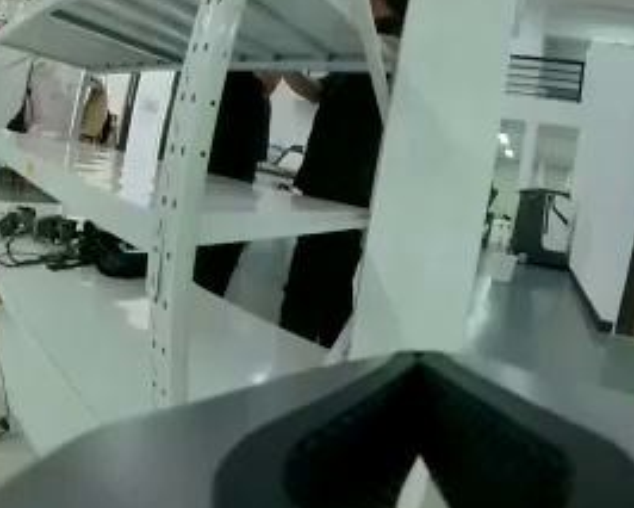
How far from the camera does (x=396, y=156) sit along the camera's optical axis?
2.346ft

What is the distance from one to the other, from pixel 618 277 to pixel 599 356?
0.767 metres

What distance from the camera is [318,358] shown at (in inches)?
38.39

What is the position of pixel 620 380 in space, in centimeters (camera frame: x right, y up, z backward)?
(157.4, -79.1, -151.0)

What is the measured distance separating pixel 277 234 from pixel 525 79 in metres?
6.097

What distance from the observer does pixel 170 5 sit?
0.759 metres

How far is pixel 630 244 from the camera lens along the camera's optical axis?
6.739 ft

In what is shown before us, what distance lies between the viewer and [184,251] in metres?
0.428

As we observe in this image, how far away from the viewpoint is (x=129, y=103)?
462.4 centimetres

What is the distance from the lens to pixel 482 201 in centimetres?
63.6

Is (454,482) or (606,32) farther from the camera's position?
(606,32)

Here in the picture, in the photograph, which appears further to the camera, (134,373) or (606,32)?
(606,32)

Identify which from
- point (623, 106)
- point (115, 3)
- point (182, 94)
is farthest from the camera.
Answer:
point (623, 106)

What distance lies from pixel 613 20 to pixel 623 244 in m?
4.808

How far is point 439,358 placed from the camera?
4.07 inches

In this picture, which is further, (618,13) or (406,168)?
(618,13)

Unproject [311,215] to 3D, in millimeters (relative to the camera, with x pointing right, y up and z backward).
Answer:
(-12, 70, -682)

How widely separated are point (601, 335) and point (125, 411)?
2.763 m

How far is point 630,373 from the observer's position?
5.105ft

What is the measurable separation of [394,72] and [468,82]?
16.9cm

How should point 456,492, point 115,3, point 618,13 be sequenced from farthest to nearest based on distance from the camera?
point 618,13 > point 115,3 > point 456,492

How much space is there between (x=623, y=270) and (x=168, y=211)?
9.719 ft

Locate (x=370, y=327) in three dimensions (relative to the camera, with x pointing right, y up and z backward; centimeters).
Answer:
(11.4, -16.5, -80.2)
